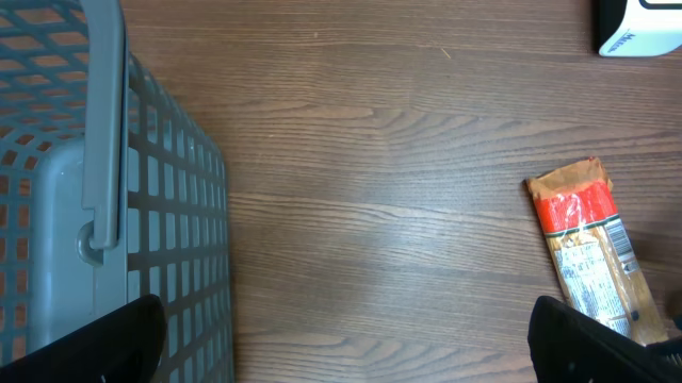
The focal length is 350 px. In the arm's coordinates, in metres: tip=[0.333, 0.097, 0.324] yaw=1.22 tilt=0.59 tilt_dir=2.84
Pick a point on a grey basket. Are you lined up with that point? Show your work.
Grey basket: at (114, 200)
Where the gripper would land: (350, 257)
Gap right in the picture ≈ -0.112 m
Gap up in the picture ≈ 0.038 m
Picture right, in the arm's axes = (cos(yaw), sin(yaw)) = (cos(1.22), sin(1.22)) = (0.344, 0.939)
Picture up, in the arm's axes = (-sin(yaw), cos(yaw)) = (-0.939, 0.344)
Move = gap right × picture right + gap up × picture up = -0.112 × (0.344, 0.939) + 0.038 × (-0.939, 0.344) = (-0.074, -0.092) m
Goal = tip + move = (0.333, 0.097) + (-0.074, -0.092) = (0.259, 0.005) m
Distance to move = √((-0.074)² + (-0.092)²) = 0.118 m
Lined up (within 0.02 m)? 0.118 ≥ 0.02, so no
